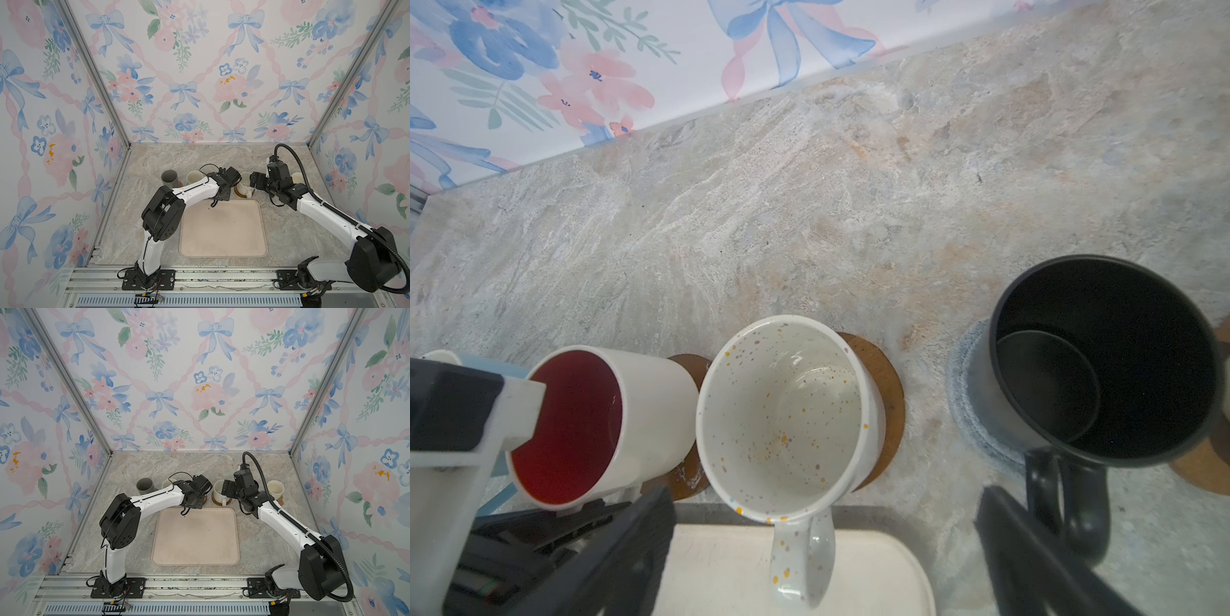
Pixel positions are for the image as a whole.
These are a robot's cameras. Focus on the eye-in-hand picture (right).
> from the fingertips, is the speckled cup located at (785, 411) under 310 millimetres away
yes
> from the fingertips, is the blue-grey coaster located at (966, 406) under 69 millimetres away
no
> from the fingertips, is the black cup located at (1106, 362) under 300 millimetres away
yes
